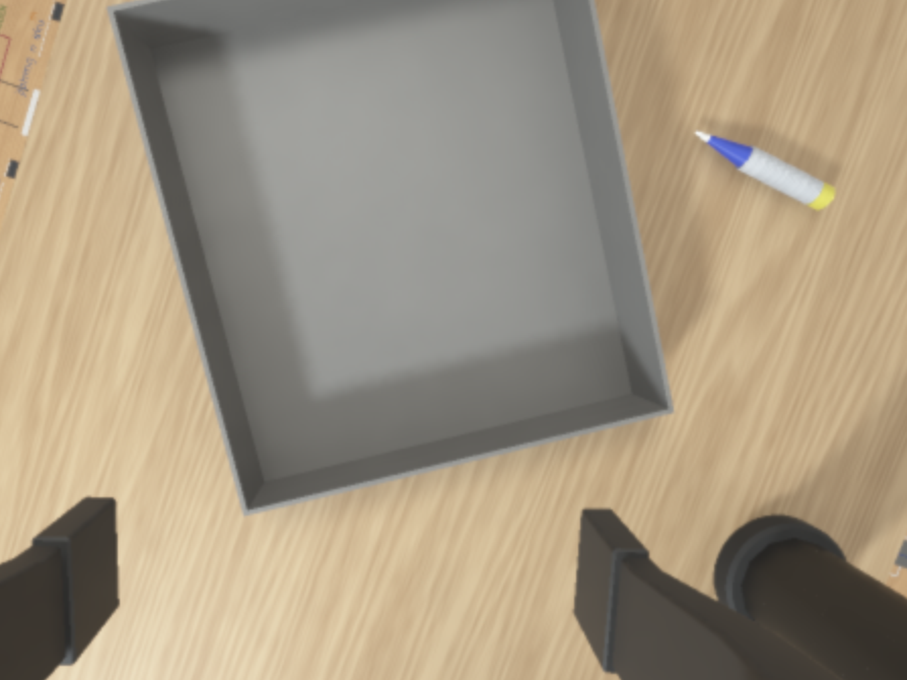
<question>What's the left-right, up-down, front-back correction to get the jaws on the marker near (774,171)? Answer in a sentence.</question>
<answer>In the end effector's own frame, reaching the marker near (774,171) takes a move of 26.5 cm right, 12.1 cm up and 30.0 cm forward.</answer>
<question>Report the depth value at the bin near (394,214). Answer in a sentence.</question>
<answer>Along the camera's viewing axis, the bin near (394,214) is 43.2 cm out.</answer>
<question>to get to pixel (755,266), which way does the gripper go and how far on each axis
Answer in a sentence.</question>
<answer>To touch pixel (755,266), the robot must shift its gripper 26.5 cm right, 5.8 cm up and 31.3 cm forward.</answer>
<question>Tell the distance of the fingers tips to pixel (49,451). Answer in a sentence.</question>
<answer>From the end effector fingertips to pixel (49,451) it is 38.2 cm.</answer>
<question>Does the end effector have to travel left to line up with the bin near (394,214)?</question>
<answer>No.</answer>
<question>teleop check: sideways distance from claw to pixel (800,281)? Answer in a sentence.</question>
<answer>Laterally, pixel (800,281) lies away from the gripper tips by 29.8 cm right.</answer>
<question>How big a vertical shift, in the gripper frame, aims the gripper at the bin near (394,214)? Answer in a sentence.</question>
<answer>The gripper's vertical error to the bin near (394,214), expressed in its own frame, is 9.3 cm up.</answer>
